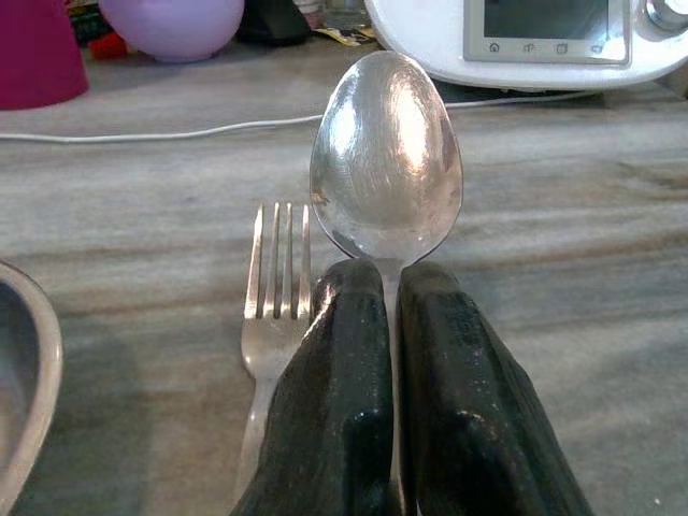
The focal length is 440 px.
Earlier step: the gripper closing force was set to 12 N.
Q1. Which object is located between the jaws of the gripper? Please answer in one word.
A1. Spoon

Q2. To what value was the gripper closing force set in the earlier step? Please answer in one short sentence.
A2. The gripper closing force was set to 12 N.

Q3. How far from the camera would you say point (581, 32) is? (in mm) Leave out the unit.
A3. 321

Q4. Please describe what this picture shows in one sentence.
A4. A dark gripper is positioned around the handle of a metal spoon beside a fork on a wood-grain surface, with a white device with a screen and other items in the background.

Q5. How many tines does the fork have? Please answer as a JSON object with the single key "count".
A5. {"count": 4}

